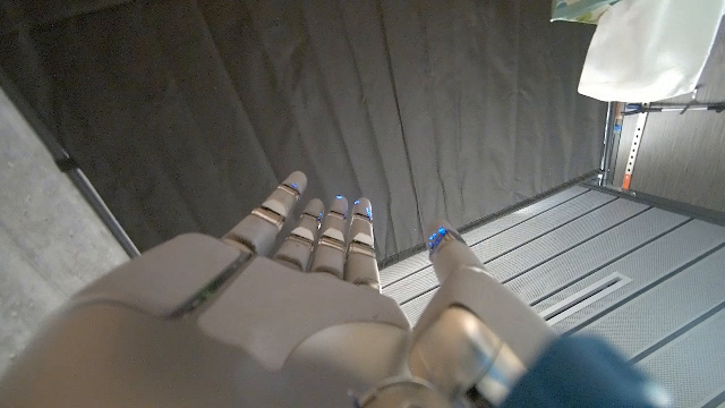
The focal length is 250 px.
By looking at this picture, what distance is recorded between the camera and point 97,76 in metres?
0.514

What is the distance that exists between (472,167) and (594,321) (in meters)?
1.153

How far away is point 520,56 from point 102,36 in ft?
3.308

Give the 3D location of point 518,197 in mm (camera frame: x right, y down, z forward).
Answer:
(556, -52, 930)

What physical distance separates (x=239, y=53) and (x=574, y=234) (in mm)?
2183

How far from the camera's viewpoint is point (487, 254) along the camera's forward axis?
1.833 meters

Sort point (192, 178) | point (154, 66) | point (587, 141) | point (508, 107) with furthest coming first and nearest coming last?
point (587, 141) → point (508, 107) → point (192, 178) → point (154, 66)

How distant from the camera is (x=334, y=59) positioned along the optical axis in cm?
62.0

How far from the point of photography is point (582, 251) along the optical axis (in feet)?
5.444

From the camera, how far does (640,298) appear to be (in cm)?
134.1

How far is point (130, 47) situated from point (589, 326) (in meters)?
1.977

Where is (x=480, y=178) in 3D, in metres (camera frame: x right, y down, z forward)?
(0.386, -0.108, 0.858)

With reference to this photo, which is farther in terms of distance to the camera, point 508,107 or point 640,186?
point 640,186

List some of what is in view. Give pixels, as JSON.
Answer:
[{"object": "tissue", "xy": [646, 51]}]

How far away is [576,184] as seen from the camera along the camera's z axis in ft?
3.250

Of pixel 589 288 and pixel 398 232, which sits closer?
pixel 398 232

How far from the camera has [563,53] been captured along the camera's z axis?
78.2cm

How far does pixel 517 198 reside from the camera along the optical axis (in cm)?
93.0
